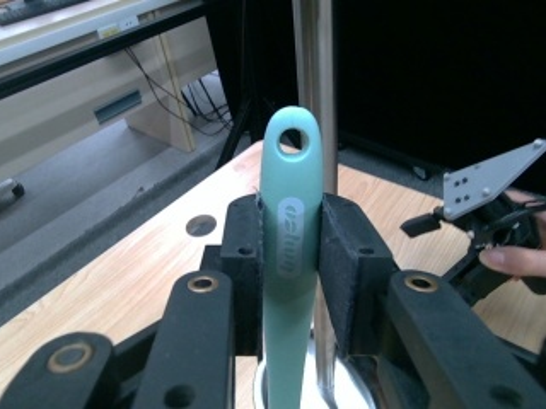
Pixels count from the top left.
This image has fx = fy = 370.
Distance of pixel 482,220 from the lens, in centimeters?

I'd estimate 33.0 centimeters.

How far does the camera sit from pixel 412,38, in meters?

It's roughly 1.291 meters from the lens.

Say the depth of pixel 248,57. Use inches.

The camera is 59.0 inches from pixel 248,57.

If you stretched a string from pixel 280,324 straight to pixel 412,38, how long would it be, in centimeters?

Approximately 139.8 centimeters.

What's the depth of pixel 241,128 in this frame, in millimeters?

It's 1583 millimeters away.

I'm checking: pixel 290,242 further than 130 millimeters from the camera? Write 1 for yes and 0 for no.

0

